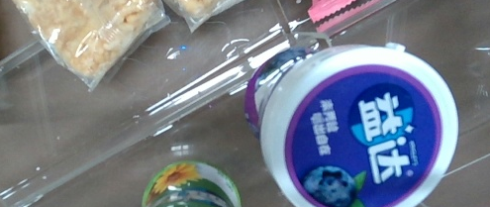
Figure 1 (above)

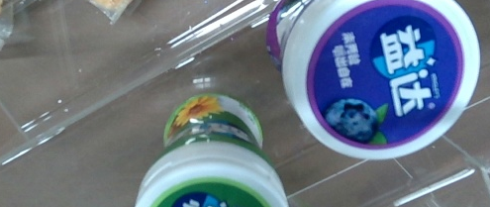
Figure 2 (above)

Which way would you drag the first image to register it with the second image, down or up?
Up
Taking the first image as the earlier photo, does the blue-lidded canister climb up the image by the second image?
Yes
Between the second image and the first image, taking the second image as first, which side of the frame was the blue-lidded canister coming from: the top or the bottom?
The top
